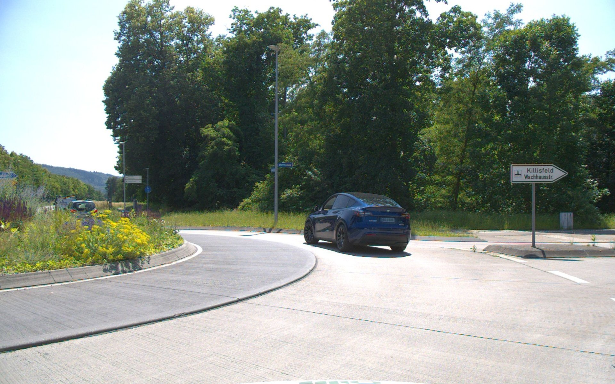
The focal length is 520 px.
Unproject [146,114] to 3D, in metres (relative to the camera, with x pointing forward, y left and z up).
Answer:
(50.21, 16.12, 6.86)

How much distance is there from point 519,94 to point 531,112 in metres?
1.32

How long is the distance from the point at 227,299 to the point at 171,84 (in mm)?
47891

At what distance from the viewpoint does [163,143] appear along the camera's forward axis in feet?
197

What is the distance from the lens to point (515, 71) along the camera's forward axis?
104ft

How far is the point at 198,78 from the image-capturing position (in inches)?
2361

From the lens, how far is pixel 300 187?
37890 millimetres

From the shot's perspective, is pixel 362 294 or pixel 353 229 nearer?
pixel 362 294

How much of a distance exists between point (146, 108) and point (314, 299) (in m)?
46.8

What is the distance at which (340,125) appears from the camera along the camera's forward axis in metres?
35.4

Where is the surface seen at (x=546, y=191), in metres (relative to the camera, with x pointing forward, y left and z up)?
(31.17, -14.09, -0.18)

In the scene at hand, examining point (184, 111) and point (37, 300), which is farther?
point (184, 111)

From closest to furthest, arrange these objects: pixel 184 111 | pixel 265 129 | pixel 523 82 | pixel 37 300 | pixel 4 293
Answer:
pixel 37 300 < pixel 4 293 < pixel 523 82 < pixel 265 129 < pixel 184 111

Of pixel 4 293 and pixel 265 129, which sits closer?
pixel 4 293

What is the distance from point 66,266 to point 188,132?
167 feet

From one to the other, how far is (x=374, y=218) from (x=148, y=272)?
241 inches

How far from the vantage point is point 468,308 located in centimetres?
696

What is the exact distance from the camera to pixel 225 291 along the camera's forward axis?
7658 mm

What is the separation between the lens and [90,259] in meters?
9.23

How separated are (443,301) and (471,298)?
0.66 meters

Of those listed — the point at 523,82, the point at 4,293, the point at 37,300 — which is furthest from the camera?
the point at 523,82

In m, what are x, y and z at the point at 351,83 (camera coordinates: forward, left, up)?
(35.24, -2.65, 6.86)

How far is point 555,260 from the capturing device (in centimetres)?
1307
